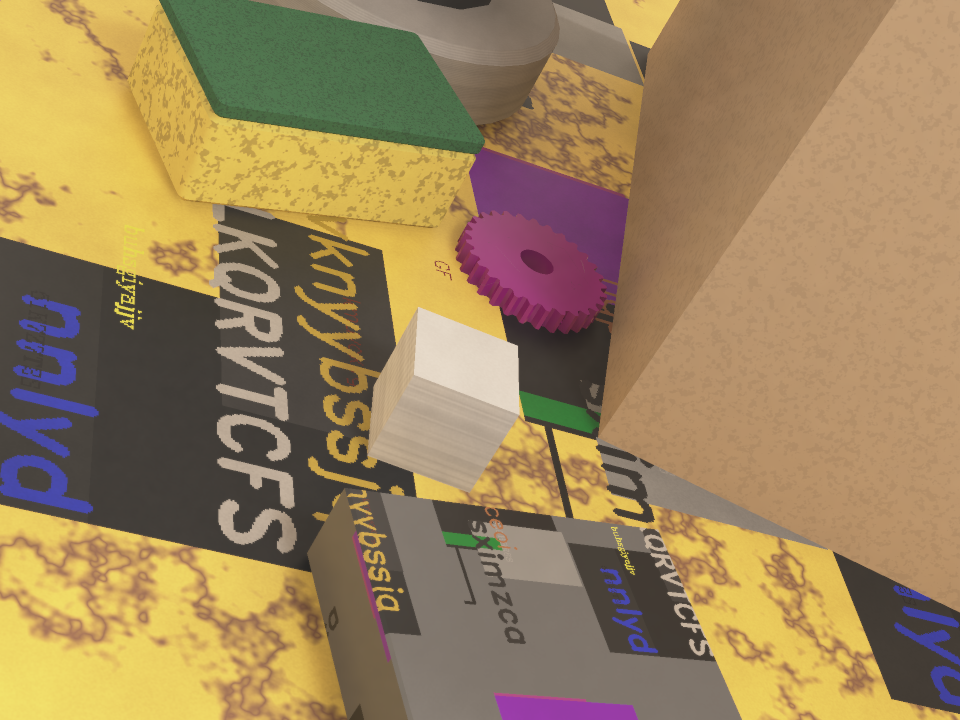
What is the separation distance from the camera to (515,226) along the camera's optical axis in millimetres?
562

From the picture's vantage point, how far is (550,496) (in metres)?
0.47

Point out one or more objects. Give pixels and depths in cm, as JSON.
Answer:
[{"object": "block", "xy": [444, 400], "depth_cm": 43.7}, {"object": "gear", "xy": [530, 272], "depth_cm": 54.4}]

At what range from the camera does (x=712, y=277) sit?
1.537 ft

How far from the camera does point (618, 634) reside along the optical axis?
0.40m

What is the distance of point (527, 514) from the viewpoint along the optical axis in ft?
1.37

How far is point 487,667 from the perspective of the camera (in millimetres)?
371

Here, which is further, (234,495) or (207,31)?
(207,31)

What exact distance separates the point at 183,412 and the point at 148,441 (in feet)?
0.06

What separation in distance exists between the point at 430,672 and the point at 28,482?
0.347 feet

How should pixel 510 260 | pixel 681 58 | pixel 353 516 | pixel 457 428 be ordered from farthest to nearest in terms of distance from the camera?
1. pixel 681 58
2. pixel 510 260
3. pixel 457 428
4. pixel 353 516

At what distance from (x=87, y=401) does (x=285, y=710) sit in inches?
3.90

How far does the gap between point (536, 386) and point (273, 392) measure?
95 millimetres

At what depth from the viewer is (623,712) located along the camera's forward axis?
0.38 meters

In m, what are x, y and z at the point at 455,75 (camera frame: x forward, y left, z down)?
(0.589, 0.009, -0.102)

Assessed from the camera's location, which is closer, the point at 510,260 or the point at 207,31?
the point at 207,31

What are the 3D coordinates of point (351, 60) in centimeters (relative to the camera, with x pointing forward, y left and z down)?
(53.1, 4.2, -9.7)

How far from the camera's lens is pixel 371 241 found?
1.738 ft
